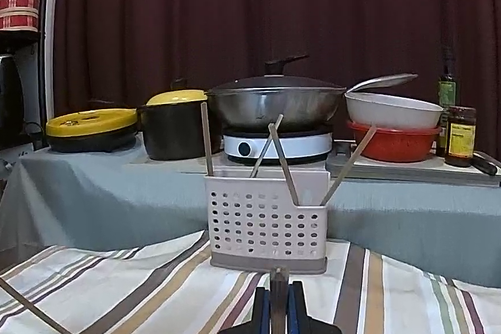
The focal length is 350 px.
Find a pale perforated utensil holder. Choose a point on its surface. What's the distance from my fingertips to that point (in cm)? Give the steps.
Where the fingertips would meet: pixel (281, 307), depth ≈ 12.9 cm
Pale perforated utensil holder: pixel (258, 230), depth ≈ 52.4 cm
Ahead = object depth − fingertip depth = 52.4 − 12.9 = 39.5 cm
Right of the fingertips ≈ -3.1 cm
Down from the fingertips ≈ -0.5 cm
Distance = √(ahead² + right² + down²) = √(39.5² + (-3.1)² + (-0.5)²) = 39.6 cm
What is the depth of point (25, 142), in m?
1.05
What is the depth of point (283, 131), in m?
0.72
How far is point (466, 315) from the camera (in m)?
0.40
